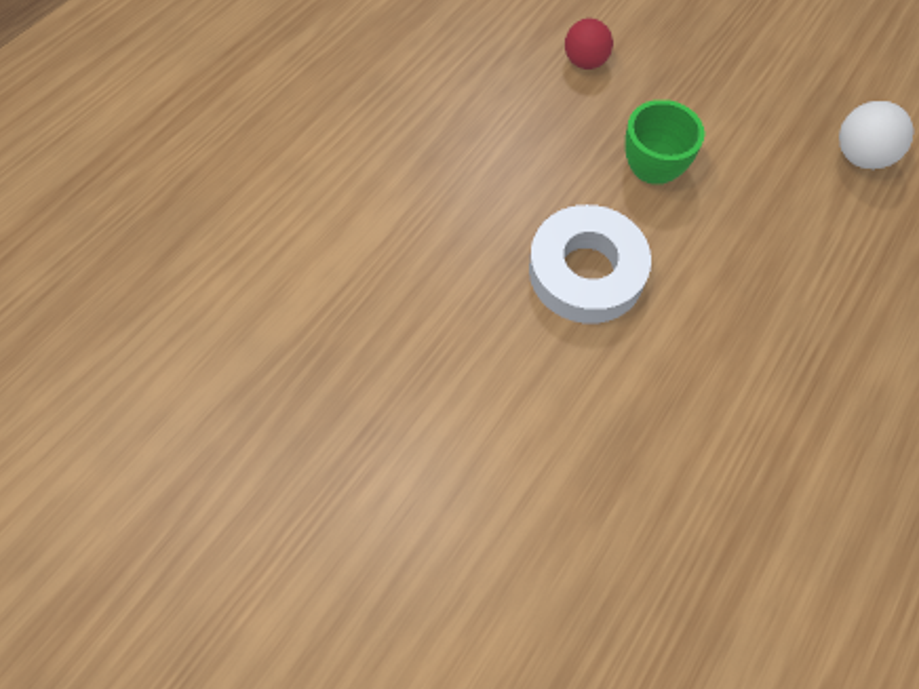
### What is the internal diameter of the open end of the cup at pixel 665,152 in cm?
4.0

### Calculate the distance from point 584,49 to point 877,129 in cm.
19.1

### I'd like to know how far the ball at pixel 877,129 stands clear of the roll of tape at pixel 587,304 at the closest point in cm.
15.3

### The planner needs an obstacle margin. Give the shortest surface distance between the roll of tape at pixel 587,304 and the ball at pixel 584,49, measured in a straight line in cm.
11.8

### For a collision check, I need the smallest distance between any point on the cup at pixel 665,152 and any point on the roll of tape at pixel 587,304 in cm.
3.6

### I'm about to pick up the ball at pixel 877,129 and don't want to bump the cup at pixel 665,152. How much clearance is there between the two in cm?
9.6

